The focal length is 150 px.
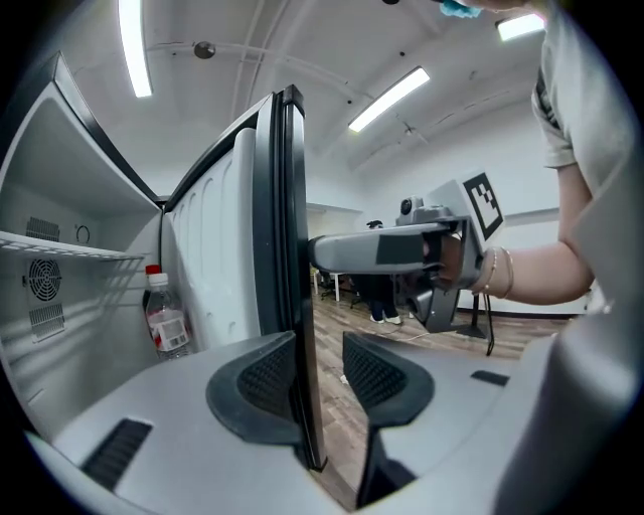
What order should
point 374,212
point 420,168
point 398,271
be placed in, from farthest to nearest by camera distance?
point 374,212 > point 420,168 > point 398,271

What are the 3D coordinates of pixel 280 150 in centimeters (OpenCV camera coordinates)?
(-3.6, -9.1, 11.2)

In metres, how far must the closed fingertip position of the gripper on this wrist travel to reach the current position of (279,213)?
0.10

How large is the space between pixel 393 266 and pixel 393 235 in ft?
0.07

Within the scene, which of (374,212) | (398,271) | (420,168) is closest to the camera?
(398,271)

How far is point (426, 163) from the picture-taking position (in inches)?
97.79

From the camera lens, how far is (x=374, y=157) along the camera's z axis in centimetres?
312.3

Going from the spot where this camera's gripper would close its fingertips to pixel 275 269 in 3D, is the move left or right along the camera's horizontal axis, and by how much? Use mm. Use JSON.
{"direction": "left", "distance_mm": 45}

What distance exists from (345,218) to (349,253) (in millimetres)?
4618

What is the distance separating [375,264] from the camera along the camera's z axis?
0.336 ft

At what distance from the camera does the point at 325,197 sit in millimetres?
3154

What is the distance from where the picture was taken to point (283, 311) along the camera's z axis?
0.387 feet

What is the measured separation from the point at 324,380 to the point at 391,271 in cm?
167.9

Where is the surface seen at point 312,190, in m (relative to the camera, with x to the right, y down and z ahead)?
(-0.214, -1.366, 2.989)

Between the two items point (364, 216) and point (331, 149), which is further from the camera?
point (364, 216)

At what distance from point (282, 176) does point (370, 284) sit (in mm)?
144

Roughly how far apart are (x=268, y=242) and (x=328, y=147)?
3453 millimetres

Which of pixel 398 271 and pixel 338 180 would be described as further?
pixel 338 180

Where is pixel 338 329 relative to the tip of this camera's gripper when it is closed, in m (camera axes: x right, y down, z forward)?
(0.253, 1.152, 2.256)

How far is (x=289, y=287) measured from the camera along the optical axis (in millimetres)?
118

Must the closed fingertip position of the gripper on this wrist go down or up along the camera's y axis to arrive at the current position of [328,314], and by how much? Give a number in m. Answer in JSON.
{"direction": "down", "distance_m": 1.170}

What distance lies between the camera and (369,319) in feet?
8.64

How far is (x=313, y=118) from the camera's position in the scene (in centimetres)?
223.2

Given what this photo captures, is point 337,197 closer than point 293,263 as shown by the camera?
No

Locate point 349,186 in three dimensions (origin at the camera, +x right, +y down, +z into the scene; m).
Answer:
(0.670, -1.753, 3.570)

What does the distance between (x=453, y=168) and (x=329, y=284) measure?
4078 mm

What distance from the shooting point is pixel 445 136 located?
198.1 cm
